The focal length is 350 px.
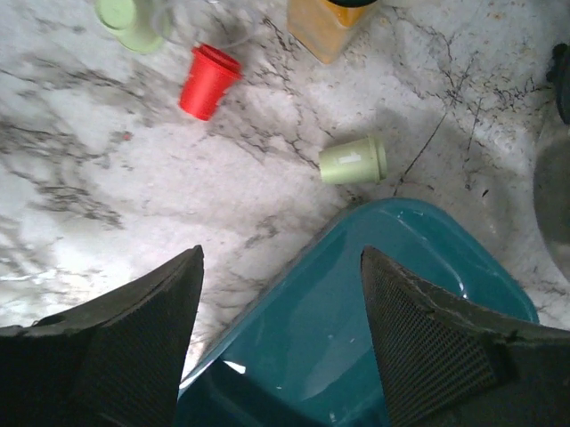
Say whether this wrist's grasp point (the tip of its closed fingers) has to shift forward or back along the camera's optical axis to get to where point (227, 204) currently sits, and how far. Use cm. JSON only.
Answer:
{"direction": "forward", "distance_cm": 11.9}

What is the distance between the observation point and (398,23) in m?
0.24

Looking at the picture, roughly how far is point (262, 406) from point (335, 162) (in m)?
0.22

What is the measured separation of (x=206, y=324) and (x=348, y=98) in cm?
21.0

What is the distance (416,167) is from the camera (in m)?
0.26

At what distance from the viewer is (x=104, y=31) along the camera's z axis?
0.792 feet

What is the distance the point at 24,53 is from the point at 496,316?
1.036ft

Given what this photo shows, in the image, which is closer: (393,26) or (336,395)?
(393,26)

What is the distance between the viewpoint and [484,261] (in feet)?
0.69

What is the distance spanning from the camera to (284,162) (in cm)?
26.1

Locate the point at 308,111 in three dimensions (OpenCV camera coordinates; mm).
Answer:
(16, -76, 254)

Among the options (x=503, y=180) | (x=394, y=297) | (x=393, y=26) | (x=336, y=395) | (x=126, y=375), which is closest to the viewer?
(x=126, y=375)

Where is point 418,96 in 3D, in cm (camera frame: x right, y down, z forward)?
(9.5, -8.7, 25.3)

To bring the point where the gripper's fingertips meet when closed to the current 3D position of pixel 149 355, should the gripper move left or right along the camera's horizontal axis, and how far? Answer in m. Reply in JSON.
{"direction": "left", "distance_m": 0.030}

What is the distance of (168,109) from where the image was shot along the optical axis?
25.3 centimetres

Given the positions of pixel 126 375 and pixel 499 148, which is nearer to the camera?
pixel 126 375

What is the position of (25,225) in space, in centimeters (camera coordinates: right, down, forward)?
(-20.3, 0.8, 26.9)

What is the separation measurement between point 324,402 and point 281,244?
0.15 meters

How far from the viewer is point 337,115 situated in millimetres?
255

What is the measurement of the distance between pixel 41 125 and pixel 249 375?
254mm

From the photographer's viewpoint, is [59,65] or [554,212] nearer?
[554,212]

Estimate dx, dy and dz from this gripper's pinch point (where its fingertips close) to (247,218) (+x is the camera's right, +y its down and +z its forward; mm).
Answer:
(-25, -16, 121)

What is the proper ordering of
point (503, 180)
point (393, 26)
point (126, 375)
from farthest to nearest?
point (503, 180)
point (393, 26)
point (126, 375)

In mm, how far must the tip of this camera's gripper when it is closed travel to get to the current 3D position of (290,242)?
126

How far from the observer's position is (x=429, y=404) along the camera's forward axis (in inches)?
3.11

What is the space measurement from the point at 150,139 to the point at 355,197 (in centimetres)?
16.0

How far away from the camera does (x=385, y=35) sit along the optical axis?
24.4 cm
